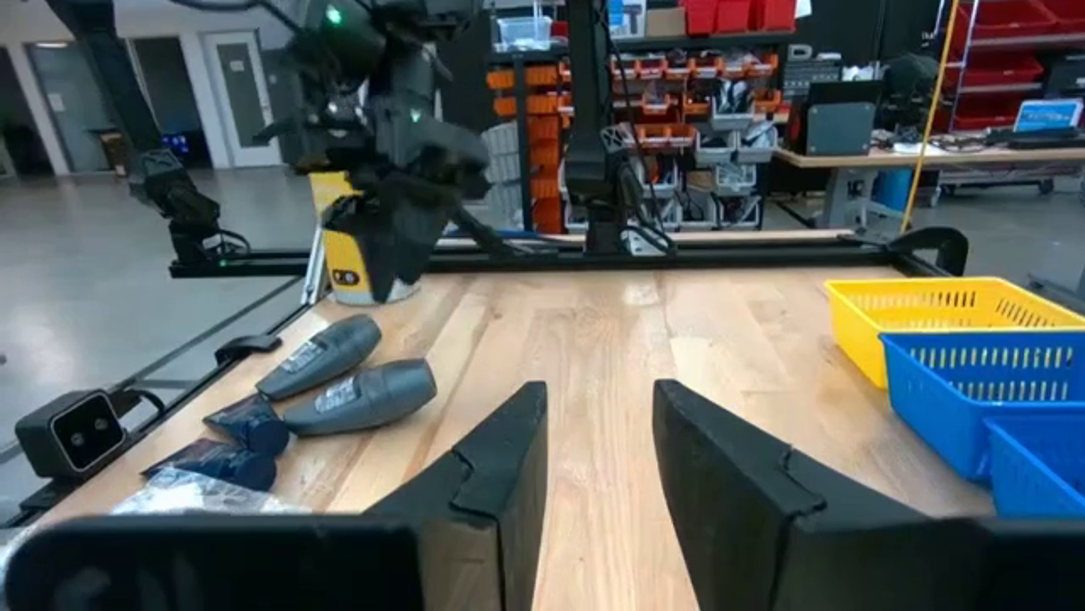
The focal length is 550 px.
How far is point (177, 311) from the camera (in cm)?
297.1
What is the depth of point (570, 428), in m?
0.406
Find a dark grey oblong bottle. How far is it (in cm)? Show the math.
Location: (336, 348)
Opposite edges: (261, 393), (376, 326)
Size in pixels = √((376 − 261)² + (393 − 326)²) = 133 px
Real size ≈ 10.9 cm
Depth = focal length × real size / size in pixels = 550 × 10.9 / 133 = 45.1 cm
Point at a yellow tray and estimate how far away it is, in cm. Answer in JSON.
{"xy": [940, 304], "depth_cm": 49.2}
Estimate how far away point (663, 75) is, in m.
2.135
